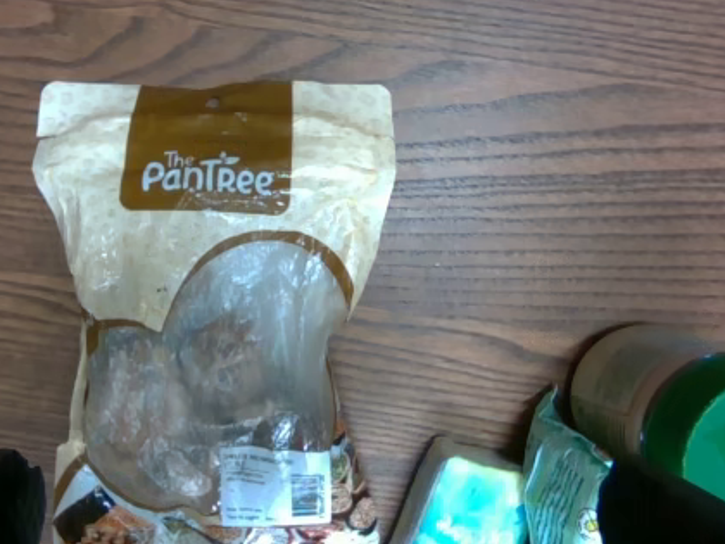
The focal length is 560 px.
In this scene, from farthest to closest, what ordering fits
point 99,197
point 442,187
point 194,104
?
point 442,187
point 194,104
point 99,197

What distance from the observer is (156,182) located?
0.720 feet

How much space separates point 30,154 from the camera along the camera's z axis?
0.797 feet

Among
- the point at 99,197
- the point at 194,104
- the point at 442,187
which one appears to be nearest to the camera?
the point at 99,197

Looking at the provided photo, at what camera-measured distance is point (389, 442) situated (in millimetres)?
277

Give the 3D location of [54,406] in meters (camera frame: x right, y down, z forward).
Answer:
(-0.149, 0.065, 0.255)

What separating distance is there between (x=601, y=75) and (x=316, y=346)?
0.592ft

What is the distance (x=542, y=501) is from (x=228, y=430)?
13.9cm

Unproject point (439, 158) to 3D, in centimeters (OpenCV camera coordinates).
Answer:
(3.5, -5.2, 26.6)

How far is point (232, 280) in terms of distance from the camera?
22.7cm

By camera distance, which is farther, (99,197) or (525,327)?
(525,327)

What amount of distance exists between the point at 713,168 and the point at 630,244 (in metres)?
0.05

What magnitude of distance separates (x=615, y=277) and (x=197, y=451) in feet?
0.69

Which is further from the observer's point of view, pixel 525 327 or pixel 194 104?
pixel 525 327

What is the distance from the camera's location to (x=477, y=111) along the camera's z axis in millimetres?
266

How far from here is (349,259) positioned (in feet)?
0.79

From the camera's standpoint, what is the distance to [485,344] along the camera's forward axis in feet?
0.91

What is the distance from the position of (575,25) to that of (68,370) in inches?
11.26

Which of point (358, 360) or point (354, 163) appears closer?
point (354, 163)

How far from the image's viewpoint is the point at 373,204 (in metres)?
0.24

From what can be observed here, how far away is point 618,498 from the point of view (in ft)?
0.30

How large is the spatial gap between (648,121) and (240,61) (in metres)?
0.19

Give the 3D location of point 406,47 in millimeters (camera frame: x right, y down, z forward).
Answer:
(19, -102, 260)
